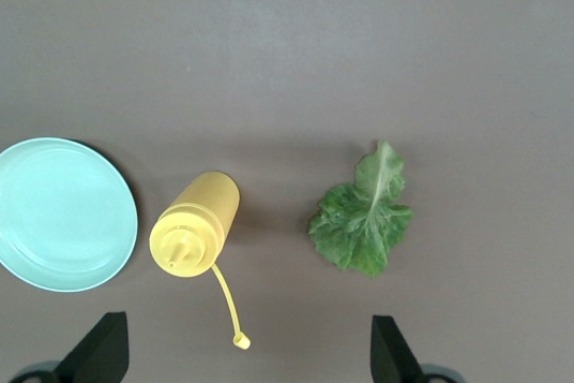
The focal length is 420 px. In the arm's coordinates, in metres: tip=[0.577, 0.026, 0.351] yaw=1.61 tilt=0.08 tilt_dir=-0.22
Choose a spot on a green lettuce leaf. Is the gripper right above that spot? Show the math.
Green lettuce leaf: pixel (364, 218)
Spot straight below the gripper: (275, 166)
Offset right in the image ≈ 0.109 m
Offset up in the image ≈ -0.062 m
Image right, in the arm's axes = (cos(yaw), sin(yaw)) = (cos(1.61), sin(1.61)) = (-0.039, 0.999)
Image up, in the arm's axes = (-sin(yaw), cos(yaw)) = (-0.999, -0.039)
Move = offset right × image right + offset up × image up = 0.109 × (-0.039, 0.999) + (-0.062) × (-0.999, -0.039) = (0.058, 0.111) m
Target = tip + move = (0.577, 0.026) + (0.058, 0.111) = (0.635, 0.137) m
Length of the move = √(0.058² + 0.111²) = 0.125 m
Lined up (within 0.02 m)? 0.125 ≥ 0.02, so no
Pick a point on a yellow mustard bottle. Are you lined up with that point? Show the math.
Yellow mustard bottle: pixel (195, 225)
Spot straight below the gripper: (275, 166)
Offset right in the image ≈ -0.066 m
Offset up in the image ≈ -0.022 m
Image right, in the arm's axes = (cos(yaw), sin(yaw)) = (cos(1.61), sin(1.61)) = (-0.039, 0.999)
Image up, in the arm's axes = (-sin(yaw), cos(yaw)) = (-0.999, -0.039)
Move = offset right × image right + offset up × image up = -0.066 × (-0.039, 0.999) + (-0.022) × (-0.999, -0.039) = (0.025, -0.065) m
Target = tip + move = (0.577, 0.026) + (0.025, -0.065) = (0.602, -0.039) m
Length of the move = √(0.025² + (-0.065)²) = 0.070 m
Lined up (within 0.02 m)? 0.070 ≥ 0.02, so no
